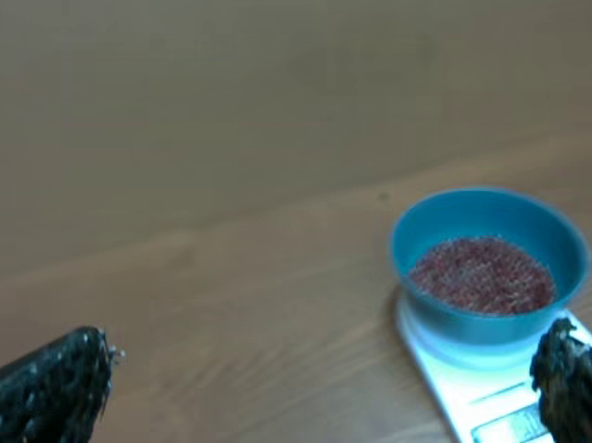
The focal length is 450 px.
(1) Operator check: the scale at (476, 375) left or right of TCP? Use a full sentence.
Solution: Relative to the end effector, the scale at (476, 375) falls on the right.
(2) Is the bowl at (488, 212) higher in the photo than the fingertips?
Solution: Yes.
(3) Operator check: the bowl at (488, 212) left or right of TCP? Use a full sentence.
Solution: Relative to the end effector, the bowl at (488, 212) falls on the right.
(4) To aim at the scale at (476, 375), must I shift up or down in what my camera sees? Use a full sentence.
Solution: To line up on the scale at (476, 375), the camera view shows the gripper should go down.
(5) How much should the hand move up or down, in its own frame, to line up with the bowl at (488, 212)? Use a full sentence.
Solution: The up/down offset of the bowl at (488, 212) from the tool axis, in the gripper's own frame, is 15.0 cm down.
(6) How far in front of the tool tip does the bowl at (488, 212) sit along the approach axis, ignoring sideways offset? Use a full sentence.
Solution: Moving straight along its axis, the tool tip reaches the level of the bowl at (488, 212) after 34.2 cm.
